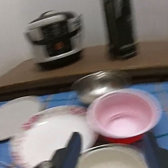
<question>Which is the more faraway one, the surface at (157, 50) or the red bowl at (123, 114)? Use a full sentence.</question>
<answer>Between the surface at (157, 50) and the red bowl at (123, 114), the object deeper in the scene is the surface at (157, 50).</answer>
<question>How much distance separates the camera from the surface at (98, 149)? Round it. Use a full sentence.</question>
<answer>The z-distance from the camera to the surface at (98, 149) is 19 centimeters.</answer>
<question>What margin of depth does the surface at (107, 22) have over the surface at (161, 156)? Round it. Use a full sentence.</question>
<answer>The depth gap between the surface at (161, 156) and the farther surface at (107, 22) is 39 centimeters.</answer>
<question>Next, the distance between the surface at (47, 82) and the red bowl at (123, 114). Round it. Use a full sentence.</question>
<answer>Taking depth into account, the surface at (47, 82) and the red bowl at (123, 114) are 30 centimeters apart.</answer>
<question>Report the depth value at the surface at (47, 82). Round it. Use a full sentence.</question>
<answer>Relative to the camera, the surface at (47, 82) sits at a depth of 50 centimeters.</answer>
